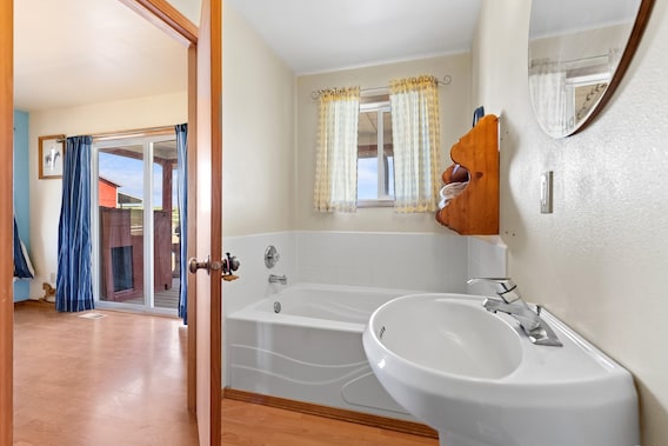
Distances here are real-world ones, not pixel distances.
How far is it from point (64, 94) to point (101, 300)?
2.41 m

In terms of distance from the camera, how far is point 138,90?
3.35 m

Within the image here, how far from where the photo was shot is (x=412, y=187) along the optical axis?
258 centimetres

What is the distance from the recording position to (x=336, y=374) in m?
1.75

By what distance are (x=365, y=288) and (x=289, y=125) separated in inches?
64.5

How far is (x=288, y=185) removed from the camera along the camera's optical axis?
2.84m

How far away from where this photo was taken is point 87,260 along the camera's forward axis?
3.68 meters

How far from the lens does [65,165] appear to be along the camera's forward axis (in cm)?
369

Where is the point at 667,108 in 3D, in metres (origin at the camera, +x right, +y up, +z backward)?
(0.52, 0.18, -0.46)

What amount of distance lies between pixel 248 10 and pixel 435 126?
1.63 metres

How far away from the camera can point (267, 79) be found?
2497 mm

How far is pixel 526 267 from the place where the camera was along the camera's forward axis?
1.09 metres

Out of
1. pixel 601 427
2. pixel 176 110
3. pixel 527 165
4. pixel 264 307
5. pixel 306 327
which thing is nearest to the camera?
pixel 601 427

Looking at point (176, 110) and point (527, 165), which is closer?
point (527, 165)

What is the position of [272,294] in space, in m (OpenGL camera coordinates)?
(-0.49, -0.57, -2.44)

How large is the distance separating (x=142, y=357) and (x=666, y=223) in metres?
3.08

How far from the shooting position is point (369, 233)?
273 cm

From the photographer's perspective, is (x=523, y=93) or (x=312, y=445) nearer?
(x=523, y=93)

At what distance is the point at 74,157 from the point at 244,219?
116 inches

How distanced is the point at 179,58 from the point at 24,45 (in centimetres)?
113

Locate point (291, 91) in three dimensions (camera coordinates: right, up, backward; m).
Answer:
(-0.40, 1.23, -2.87)

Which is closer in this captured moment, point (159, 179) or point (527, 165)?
point (527, 165)

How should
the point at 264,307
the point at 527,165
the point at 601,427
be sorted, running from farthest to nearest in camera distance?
the point at 264,307
the point at 527,165
the point at 601,427
